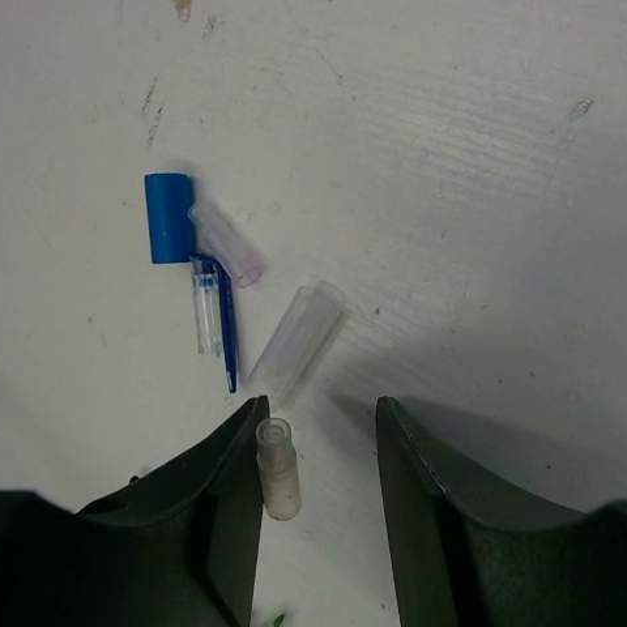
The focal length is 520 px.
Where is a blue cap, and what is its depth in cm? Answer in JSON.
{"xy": [169, 192], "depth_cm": 17.4}
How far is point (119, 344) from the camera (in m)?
0.219
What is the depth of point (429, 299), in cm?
14.2
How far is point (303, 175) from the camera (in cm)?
15.7
